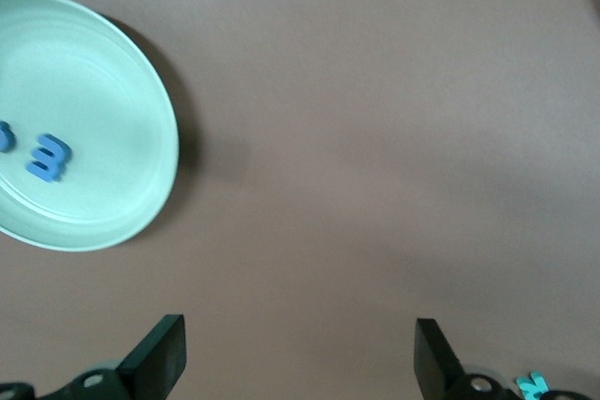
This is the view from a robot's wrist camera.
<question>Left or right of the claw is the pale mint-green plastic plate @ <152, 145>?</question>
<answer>left</answer>
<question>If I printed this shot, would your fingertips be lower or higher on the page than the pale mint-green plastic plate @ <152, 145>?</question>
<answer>lower</answer>
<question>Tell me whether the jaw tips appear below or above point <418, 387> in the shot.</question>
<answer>above</answer>
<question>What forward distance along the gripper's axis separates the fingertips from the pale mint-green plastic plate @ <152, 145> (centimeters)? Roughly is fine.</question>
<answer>16 centimeters</answer>
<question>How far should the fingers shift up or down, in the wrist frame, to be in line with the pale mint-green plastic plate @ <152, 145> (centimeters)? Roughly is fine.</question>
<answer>8 centimeters up</answer>
